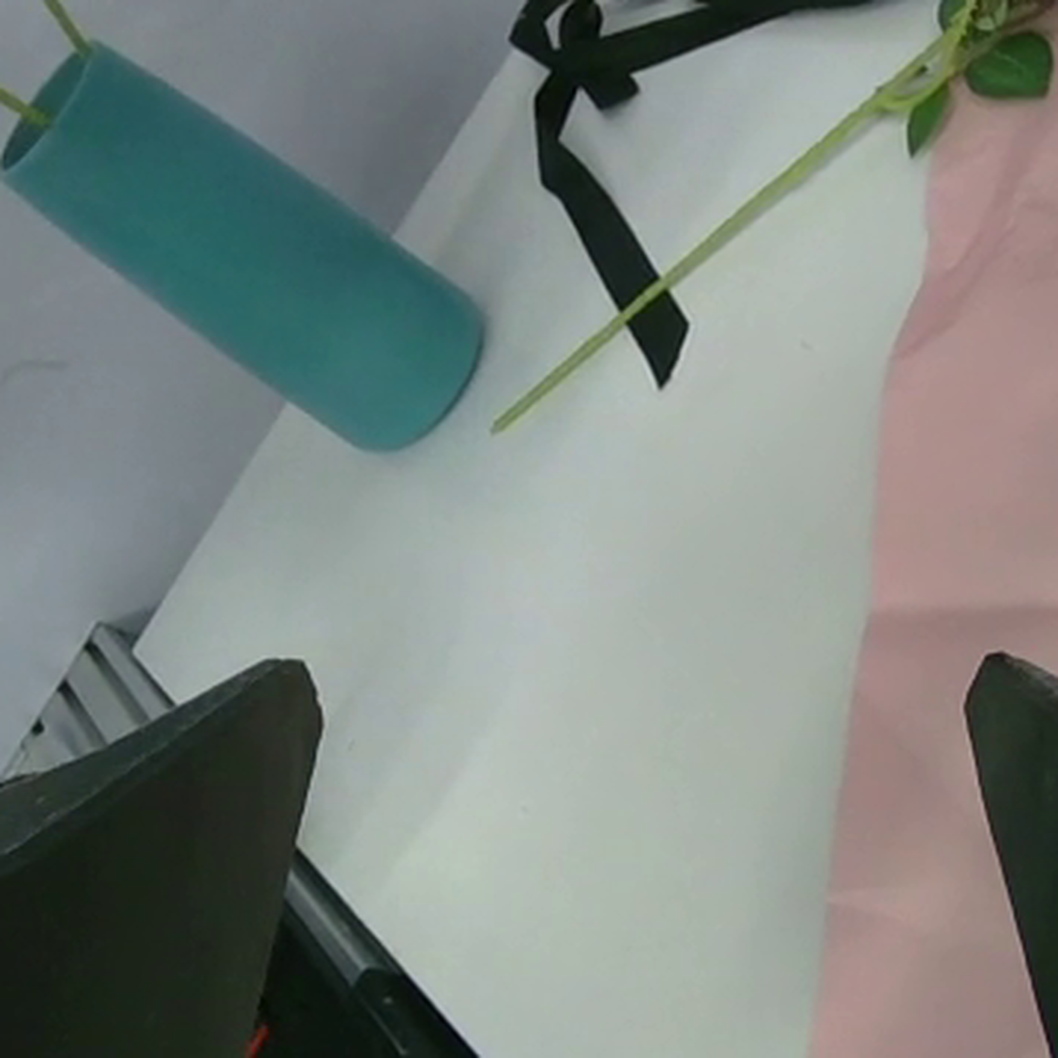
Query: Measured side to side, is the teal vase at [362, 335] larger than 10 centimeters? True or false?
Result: false
